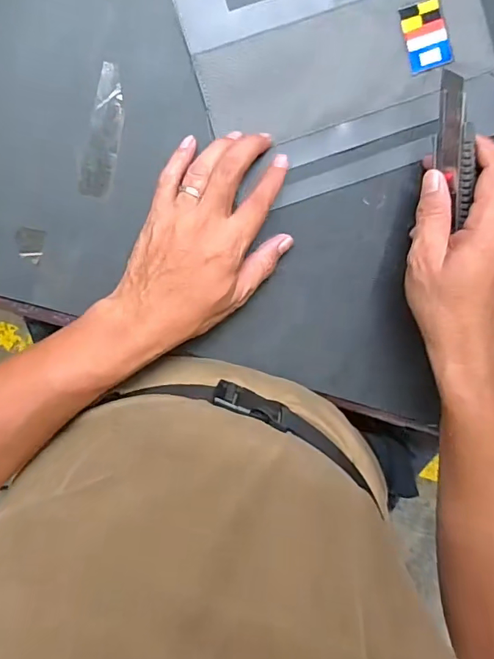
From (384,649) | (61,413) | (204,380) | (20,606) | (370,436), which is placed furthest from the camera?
(370,436)

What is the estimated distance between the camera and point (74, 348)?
1.067ft

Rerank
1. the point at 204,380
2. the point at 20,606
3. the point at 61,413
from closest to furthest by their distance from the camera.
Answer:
the point at 20,606, the point at 61,413, the point at 204,380

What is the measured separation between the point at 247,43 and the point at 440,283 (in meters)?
0.23

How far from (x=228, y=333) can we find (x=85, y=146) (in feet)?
0.62

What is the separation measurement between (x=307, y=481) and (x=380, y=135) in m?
0.26

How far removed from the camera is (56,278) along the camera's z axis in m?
0.37

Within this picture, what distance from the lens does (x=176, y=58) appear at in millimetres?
332

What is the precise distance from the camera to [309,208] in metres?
0.37

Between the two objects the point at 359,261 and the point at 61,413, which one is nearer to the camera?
the point at 61,413

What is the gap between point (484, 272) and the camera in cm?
30.3

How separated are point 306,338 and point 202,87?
0.715 ft

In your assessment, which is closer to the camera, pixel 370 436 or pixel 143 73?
pixel 143 73

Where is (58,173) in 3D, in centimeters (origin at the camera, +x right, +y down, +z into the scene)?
(-14.8, -12.3, 34.9)

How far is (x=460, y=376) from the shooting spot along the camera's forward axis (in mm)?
322

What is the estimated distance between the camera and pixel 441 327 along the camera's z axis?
32.2 centimetres

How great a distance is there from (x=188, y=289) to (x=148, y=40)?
19.2 centimetres

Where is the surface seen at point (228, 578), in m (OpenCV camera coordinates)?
(-0.009, 0.114, 0.228)

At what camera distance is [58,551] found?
0.741 ft

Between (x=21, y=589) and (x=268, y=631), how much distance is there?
4.21 inches

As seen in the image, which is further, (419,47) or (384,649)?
(419,47)

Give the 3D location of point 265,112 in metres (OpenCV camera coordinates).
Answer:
(0.014, -0.169, 0.348)

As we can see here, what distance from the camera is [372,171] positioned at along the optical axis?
0.36 metres
